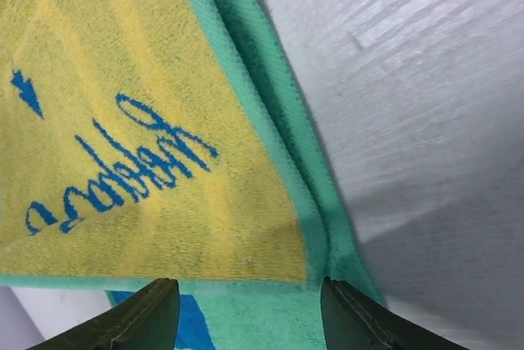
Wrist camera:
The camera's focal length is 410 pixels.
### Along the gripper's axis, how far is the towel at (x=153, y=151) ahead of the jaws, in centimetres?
Approximately 6.6 cm.

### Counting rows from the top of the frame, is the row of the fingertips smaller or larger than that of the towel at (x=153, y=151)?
Larger.

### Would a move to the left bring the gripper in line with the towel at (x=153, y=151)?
Yes

